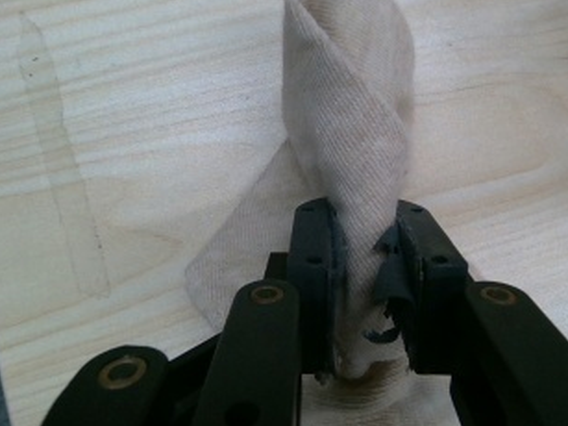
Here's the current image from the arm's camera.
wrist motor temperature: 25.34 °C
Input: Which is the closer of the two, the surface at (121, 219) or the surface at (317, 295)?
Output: The surface at (317, 295)
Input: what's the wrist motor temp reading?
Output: 25.34 °C
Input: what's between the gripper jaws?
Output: a beige fabric item
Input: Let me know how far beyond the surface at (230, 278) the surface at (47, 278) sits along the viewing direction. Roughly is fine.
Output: Roughly 3 cm
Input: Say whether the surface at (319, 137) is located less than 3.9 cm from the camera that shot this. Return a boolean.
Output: False
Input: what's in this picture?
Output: A black two-jaw gripper is pinching a bunched-up beige cloth item over a light wood-grain surface.
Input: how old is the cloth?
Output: can't tell from the photo
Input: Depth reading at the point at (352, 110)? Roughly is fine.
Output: Roughly 9 cm
